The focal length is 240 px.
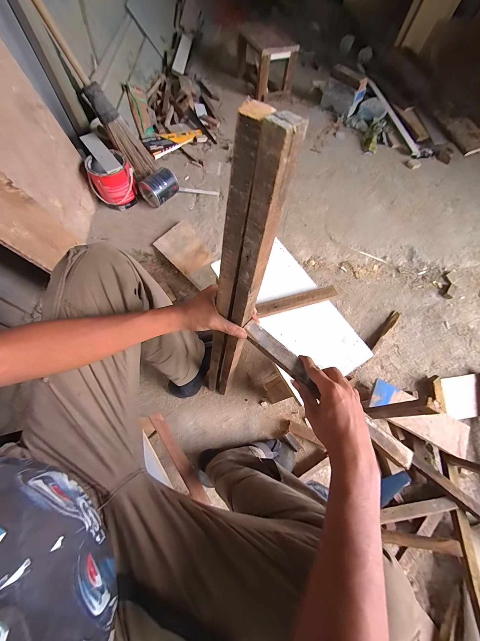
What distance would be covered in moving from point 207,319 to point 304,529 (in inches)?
12.75

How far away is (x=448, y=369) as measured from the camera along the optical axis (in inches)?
33.04

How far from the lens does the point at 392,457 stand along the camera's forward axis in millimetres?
361

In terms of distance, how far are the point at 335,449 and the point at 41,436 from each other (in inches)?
17.12

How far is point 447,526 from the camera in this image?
2.119ft

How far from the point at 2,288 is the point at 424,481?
1395mm

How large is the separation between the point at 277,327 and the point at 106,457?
422 mm

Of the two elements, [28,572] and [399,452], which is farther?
[399,452]

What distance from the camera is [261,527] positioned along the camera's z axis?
13.03 inches

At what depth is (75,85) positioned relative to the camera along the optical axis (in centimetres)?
100.3

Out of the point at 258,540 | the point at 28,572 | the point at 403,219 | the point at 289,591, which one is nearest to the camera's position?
the point at 28,572

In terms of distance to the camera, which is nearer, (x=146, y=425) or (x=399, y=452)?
(x=399, y=452)

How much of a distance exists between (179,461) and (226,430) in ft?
0.559

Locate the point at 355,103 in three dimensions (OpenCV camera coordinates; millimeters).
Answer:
(633, -1189, 1301)

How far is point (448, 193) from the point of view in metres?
1.154

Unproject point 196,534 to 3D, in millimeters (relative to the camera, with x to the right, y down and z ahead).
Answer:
(-60, 292, 323)

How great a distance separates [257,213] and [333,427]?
0.275 metres

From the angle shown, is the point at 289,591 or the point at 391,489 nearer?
the point at 289,591

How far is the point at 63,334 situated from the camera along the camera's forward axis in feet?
1.063

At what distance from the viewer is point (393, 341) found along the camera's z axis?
2.864 ft

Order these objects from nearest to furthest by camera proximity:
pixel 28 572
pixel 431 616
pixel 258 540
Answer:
1. pixel 28 572
2. pixel 258 540
3. pixel 431 616

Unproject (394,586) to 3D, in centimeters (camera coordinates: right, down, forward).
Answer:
(16.9, 28.9, 25.8)

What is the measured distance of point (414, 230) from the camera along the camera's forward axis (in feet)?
3.422
